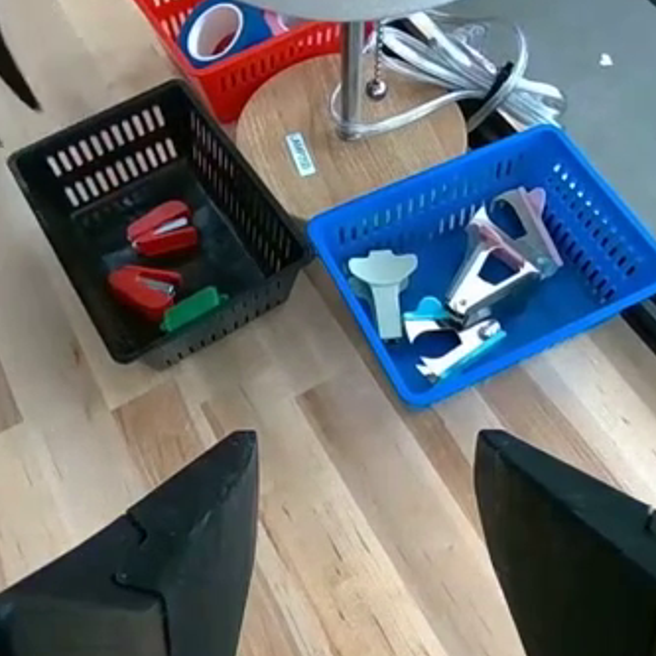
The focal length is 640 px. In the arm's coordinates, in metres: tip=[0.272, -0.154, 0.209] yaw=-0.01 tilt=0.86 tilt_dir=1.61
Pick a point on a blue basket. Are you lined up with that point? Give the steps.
Blue basket: at (491, 257)
Spot straight below the gripper: (364, 604)
Offset right in the image ≈ 0.079 m
Offset up in the image ≈ 0.184 m
Image right, in the arm's axes = (cos(yaw), sin(yaw)) = (cos(-0.01), sin(-0.01)) = (1.000, -0.010)
Image up, in the arm's axes = (-sin(yaw), cos(yaw)) = (0.010, 1.000)
Move = offset right · image right + offset up · image up = 0.079 · (1.000, -0.010) + 0.184 · (0.010, 1.000) = (0.081, 0.183) m
Target = tip + move = (0.272, -0.154) + (0.081, 0.183) = (0.353, 0.029) m
Length of the move = √(0.081² + 0.183²) = 0.200 m
Lined up (within 0.02 m)? 0.200 ≥ 0.02, so no
